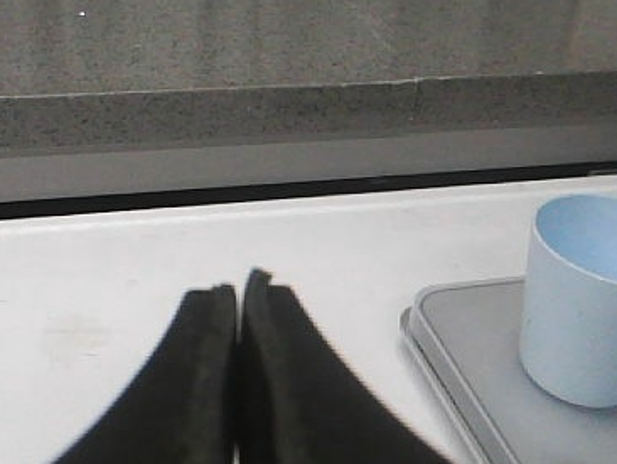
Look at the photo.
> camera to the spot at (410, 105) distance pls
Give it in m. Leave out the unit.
0.602
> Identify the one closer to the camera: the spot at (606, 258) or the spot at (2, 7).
spot at (606, 258)
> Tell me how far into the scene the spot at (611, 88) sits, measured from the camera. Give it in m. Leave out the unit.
0.642
